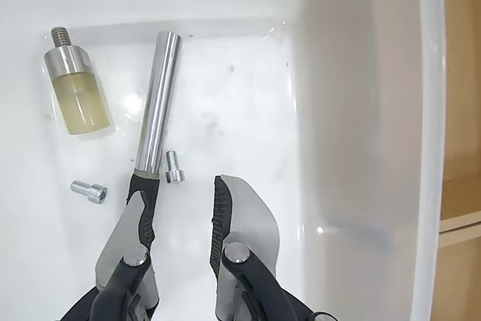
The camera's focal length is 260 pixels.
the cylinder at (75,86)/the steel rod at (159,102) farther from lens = the steel rod
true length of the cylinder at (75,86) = 6.5 centimetres
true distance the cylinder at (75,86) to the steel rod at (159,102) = 4.9 centimetres
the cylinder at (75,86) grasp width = 2.4 centimetres
